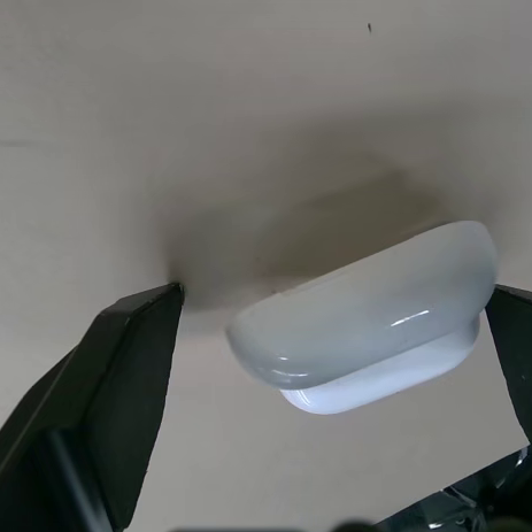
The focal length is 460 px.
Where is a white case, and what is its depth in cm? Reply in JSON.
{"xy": [364, 323], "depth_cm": 7.8}
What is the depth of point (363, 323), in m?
0.078
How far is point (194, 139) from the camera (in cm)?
8.1
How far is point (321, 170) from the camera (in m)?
0.089
